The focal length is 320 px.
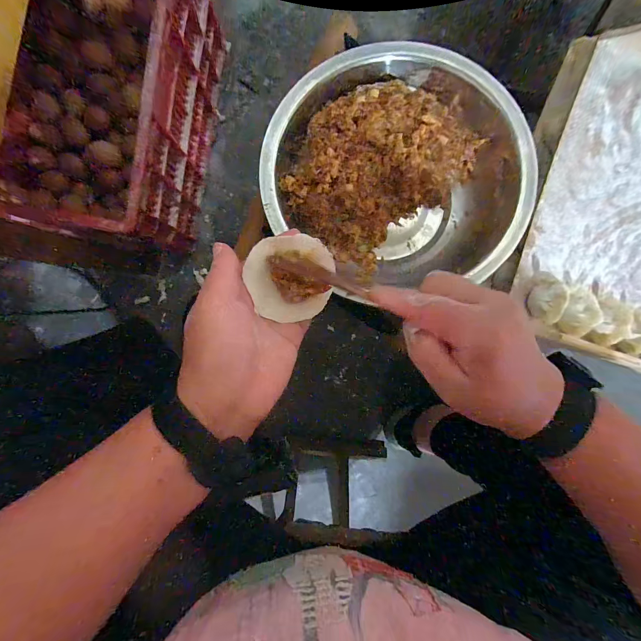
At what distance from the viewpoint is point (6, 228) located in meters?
0.32

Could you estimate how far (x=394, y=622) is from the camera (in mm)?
200

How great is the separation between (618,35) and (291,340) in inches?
18.44

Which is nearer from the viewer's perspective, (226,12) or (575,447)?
(575,447)

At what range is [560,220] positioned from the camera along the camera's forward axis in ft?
1.19

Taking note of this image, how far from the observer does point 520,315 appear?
0.732 feet

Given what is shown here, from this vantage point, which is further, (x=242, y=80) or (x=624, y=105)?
(x=242, y=80)

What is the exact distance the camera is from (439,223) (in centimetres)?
38.7

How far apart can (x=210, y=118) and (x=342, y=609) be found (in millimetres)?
767

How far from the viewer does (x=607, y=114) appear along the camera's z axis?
0.35 metres

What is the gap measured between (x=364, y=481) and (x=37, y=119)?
2.724 feet

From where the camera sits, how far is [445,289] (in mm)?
212

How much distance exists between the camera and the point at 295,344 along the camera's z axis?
263mm

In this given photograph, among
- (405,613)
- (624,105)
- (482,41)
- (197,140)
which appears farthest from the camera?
(482,41)

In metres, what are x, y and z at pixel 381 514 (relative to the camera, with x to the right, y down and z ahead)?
(0.148, 0.474, 0.770)

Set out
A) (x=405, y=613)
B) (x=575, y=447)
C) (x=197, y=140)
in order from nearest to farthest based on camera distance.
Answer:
1. (x=405, y=613)
2. (x=575, y=447)
3. (x=197, y=140)

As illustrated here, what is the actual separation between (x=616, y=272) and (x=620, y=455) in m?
0.22

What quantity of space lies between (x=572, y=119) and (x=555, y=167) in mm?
53

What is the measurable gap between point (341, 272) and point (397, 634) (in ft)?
1.02

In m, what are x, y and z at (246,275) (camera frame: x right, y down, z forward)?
(-0.059, -0.036, 0.251)

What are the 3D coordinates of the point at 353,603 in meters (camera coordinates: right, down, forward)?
(0.022, 0.188, 0.209)

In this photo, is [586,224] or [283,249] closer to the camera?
[283,249]

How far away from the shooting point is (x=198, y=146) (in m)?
0.61
